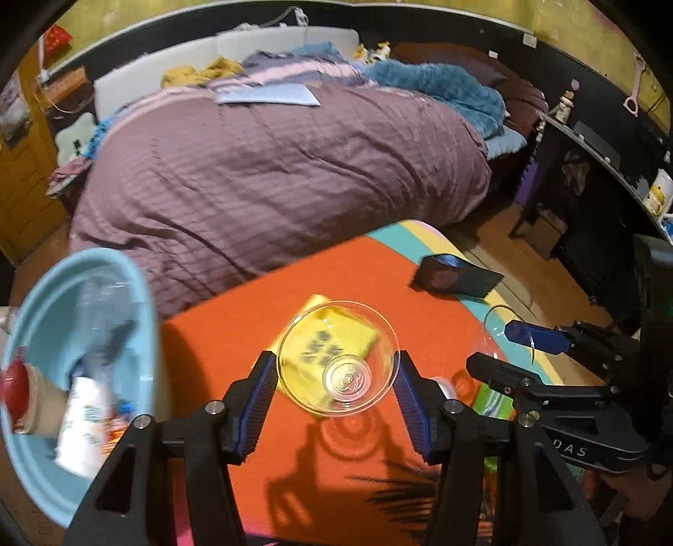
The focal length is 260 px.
sensor-to-quilt at (274,168) distance	43 cm
sensor-to-point (520,165) distance	118 cm
sensor-to-point (158,112) distance	37 cm
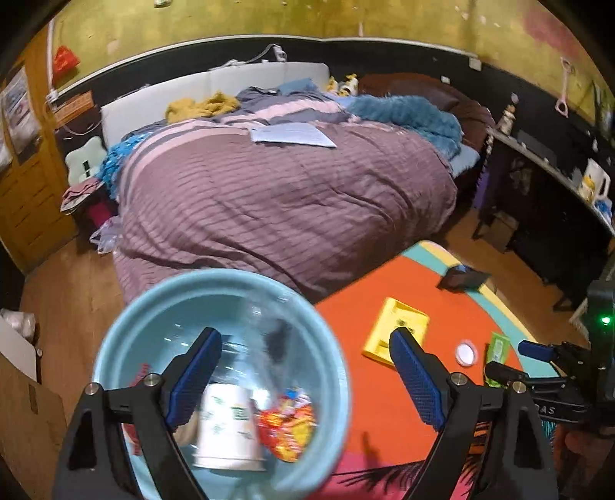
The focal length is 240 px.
sensor-to-round light-blue plastic basin at (330,346) distance	20 cm
sensor-to-point (490,360) distance	25 cm
sensor-to-point (158,195) distance	43 cm
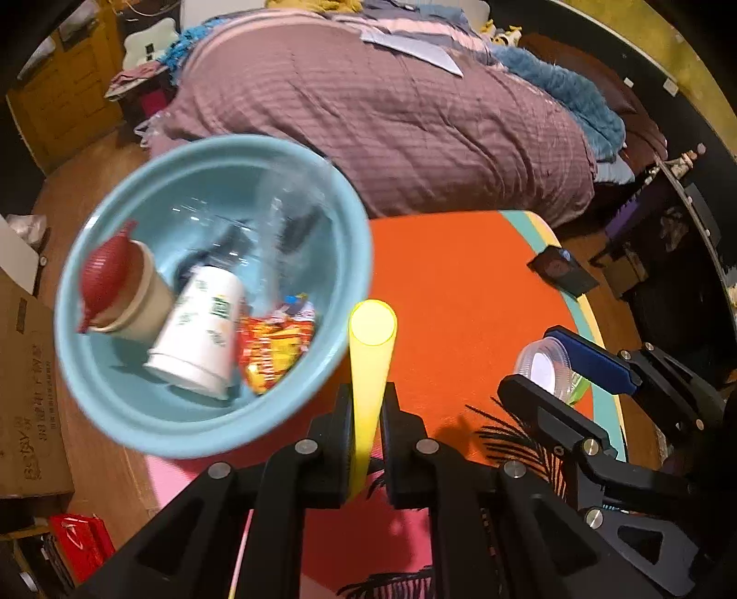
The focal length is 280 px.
sensor-to-point (146,170) distance	18 cm
sensor-to-point (531,143) distance	51 cm
sensor-to-point (335,537) distance	19 cm
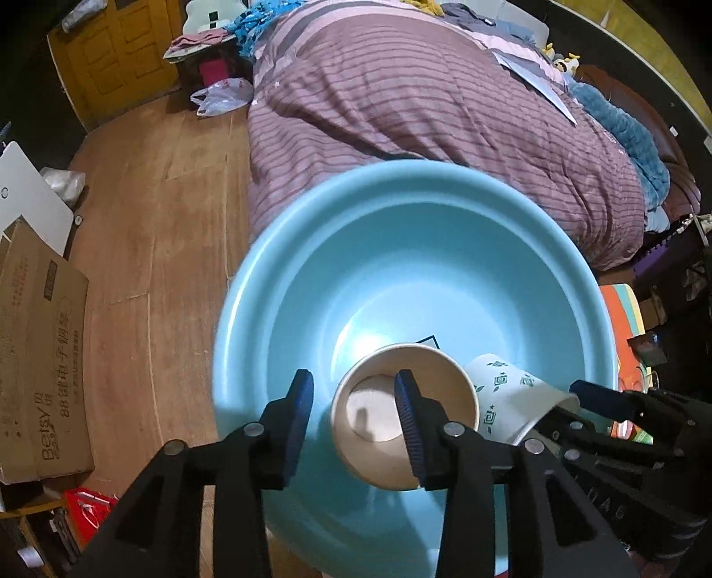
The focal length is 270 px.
sensor-to-light blue basin at (311,249) distance	16 cm
sensor-to-bed at (422,111) distance	30 cm
sensor-to-point (327,257) distance	17 cm
